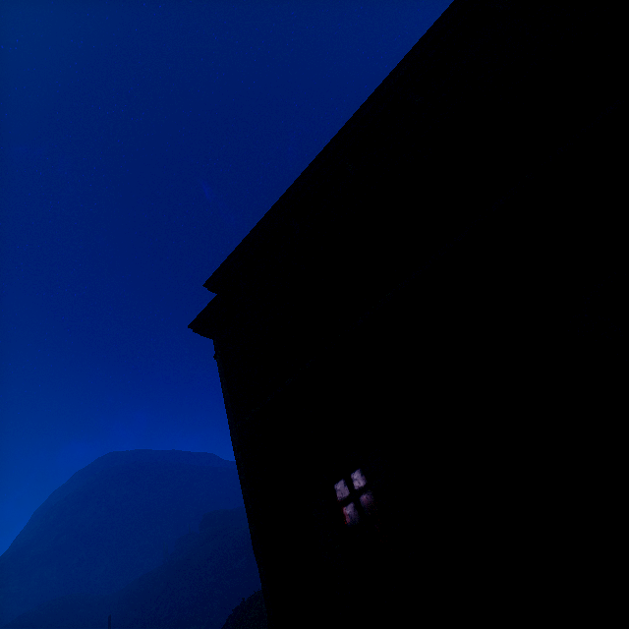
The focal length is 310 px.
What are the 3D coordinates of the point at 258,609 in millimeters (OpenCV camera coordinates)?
(-3424, 18209, 19391)

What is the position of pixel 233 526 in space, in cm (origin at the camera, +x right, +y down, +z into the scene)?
(-1552, 4053, 6019)

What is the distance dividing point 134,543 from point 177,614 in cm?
4114

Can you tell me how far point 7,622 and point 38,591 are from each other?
251 inches

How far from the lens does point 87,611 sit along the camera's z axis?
55.4m

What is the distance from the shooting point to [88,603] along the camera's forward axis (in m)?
57.1

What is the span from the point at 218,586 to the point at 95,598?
103 feet

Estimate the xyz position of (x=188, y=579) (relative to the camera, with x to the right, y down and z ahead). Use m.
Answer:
(-20.12, 42.19, 50.09)

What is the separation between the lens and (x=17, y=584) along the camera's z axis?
68250mm

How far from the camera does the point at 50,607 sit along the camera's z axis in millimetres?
55562

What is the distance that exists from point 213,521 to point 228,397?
7089 cm

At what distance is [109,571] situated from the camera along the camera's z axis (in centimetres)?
7031

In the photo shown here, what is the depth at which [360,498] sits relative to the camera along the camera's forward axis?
25.0 feet

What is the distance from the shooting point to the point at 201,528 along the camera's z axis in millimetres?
63031

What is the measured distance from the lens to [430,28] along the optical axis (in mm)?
5984

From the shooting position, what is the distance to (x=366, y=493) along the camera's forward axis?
7941mm
